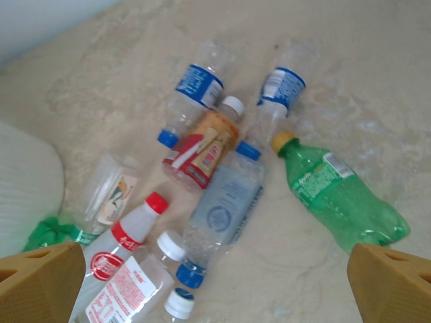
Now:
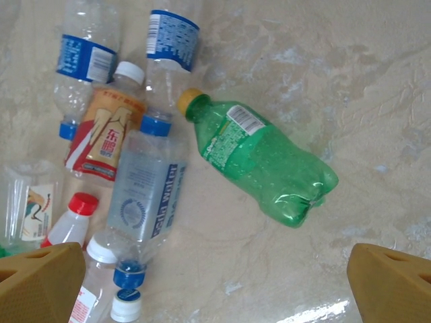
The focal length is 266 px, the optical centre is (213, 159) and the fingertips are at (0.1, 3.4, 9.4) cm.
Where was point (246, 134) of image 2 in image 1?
[340, 176]
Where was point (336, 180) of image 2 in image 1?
[408, 231]
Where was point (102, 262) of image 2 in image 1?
[169, 256]
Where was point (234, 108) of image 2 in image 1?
[330, 154]
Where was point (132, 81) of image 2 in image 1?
[235, 113]
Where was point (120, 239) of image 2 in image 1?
[199, 238]
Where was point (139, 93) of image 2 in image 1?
[237, 124]
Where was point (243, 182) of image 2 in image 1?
[327, 214]
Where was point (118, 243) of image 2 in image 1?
[195, 242]
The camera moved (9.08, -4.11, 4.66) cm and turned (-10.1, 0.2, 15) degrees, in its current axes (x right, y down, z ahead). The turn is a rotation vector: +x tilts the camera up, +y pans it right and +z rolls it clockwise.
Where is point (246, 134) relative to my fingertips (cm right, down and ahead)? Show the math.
In image 1: (340, 176)
Lens distortion: small
Corrected for the turn = (340, 176) rotated by (10.1, -0.2, -15) degrees = (335, 96)
Shift in x = 335 - 246 = 89 px
Pixels from centre = 335 - 213 = 122 px
Depth = (focal length * move right - pixels from centre * move ahead) / shift = (266 * 9.08 - 122 * 4.66) / 89 = (2415.28 - 568.52) / 89 = 1846.76 / 89 = 20.8 cm
Right of the camera = (x - centre x) * depth / focal length = (246 - 213) * 20.8 / 266 = 2.6 cm
Down from the camera = (y - centre y) * depth / focal length = (134 - 159) * 20.8 / 266 = -2.0 cm
Offset = (right, down, depth) - fingertips = (2.6, -2.0, 20.8) - (0.1, 3.4, 9.4) = (2.5, -5.4, 11.4) cm
Between the fingers? no
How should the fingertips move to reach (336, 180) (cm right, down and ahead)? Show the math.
In image 1: (408, 231)
Lens distortion: small
Corrected for the turn = (408, 231) rotated by (10.1, -0.2, -15) degrees = (409, 132)
Shift in x = 409 - 336 = 73 px
Pixels from centre = 409 - 213 = 196 px
Depth = (focal length * move right - pixels from centre * move ahead) / shift = (266 * 9.08 - 196 * 4.66) / 73 = (2415.28 - 913.36) / 73 = 1501.92 / 73 = 20.6 cm
Right of the camera = (x - centre x) * depth / focal length = (336 - 213) * 20.6 / 266 = 9.5 cm
Down from the camera = (y - centre y) * depth / focal length = (180 - 159) * 20.6 / 266 = 1.6 cm
Offset = (right, down, depth) - fingertips = (9.5, 1.6, 20.6) - (0.1, 3.4, 9.4) = (9.4, -1.8, 11.2) cm
Between the fingers? no
